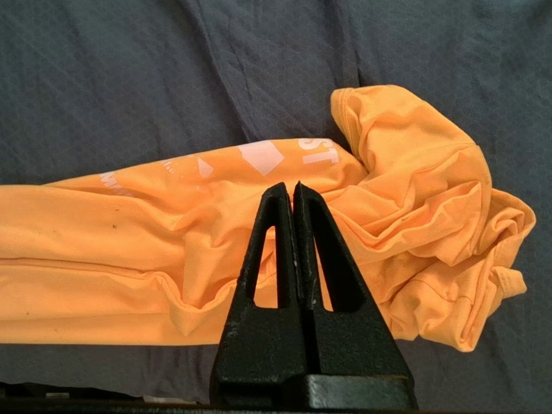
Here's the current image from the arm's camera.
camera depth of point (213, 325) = 29.0 cm
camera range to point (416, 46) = 30.6 cm
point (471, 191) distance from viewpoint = 26.7 cm
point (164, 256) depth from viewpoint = 28.6 cm
